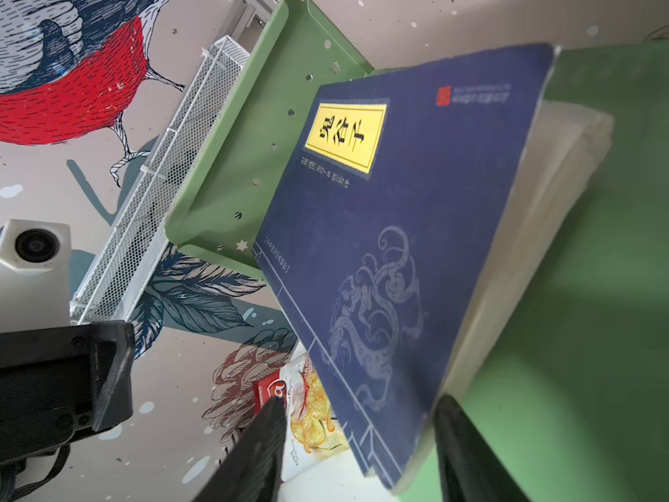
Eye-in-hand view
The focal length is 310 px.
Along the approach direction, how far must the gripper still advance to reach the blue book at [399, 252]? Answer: 1.7 in in the pointing direction.
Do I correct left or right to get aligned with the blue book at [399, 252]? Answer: Right, judging by the image.
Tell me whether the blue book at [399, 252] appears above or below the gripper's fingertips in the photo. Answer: In the photo, the blue book at [399, 252] is above the gripper's fingertips.
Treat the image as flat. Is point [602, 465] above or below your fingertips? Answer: Point [602, 465] appears below the fingertips in the image.
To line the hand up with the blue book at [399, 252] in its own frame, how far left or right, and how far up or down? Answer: It's 0.6 in right and 1.1 in up in the gripper's frame.
